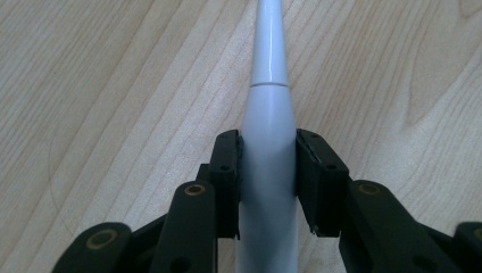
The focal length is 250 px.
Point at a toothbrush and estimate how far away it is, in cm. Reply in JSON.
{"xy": [267, 165], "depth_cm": 8.9}
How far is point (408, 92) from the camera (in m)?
0.114
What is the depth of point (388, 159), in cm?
11.4
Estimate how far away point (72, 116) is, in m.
0.113
